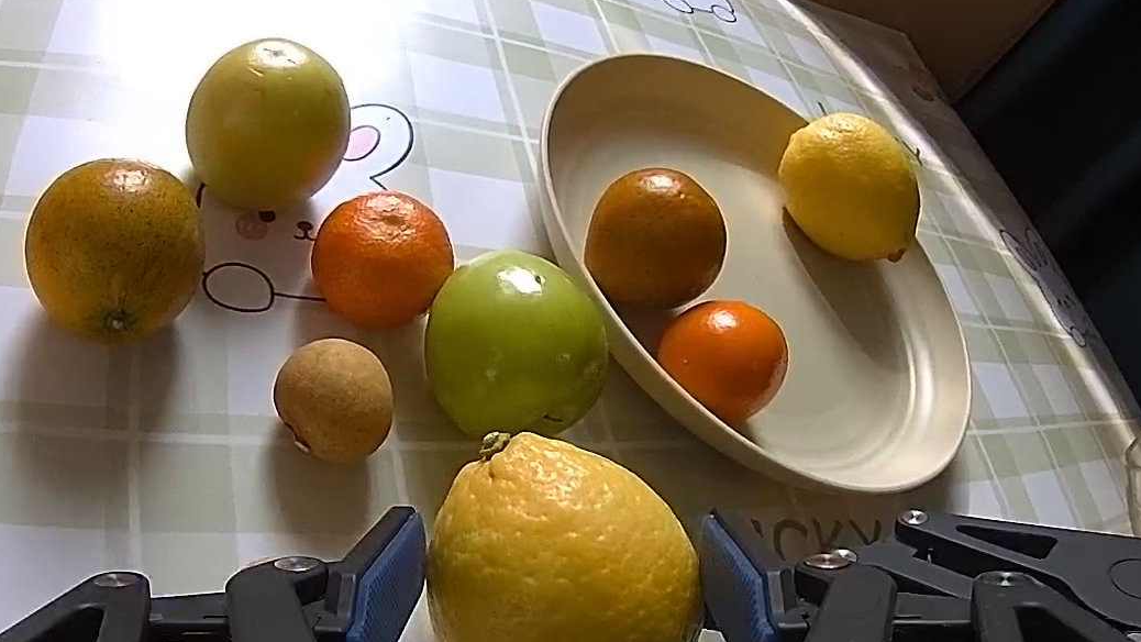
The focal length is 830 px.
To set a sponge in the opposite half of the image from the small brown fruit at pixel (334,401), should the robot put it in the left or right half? Right
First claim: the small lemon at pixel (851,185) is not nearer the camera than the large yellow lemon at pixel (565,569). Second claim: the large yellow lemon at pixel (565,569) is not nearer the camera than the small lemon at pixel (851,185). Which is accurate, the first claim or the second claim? The first claim
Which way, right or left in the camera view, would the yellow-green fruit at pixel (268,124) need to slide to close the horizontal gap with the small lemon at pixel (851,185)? Right
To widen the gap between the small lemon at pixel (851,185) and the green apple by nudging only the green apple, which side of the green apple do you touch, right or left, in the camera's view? Right
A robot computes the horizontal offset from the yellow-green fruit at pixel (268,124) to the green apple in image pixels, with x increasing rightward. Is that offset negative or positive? Positive
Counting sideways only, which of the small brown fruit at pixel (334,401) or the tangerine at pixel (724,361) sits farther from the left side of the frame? The tangerine
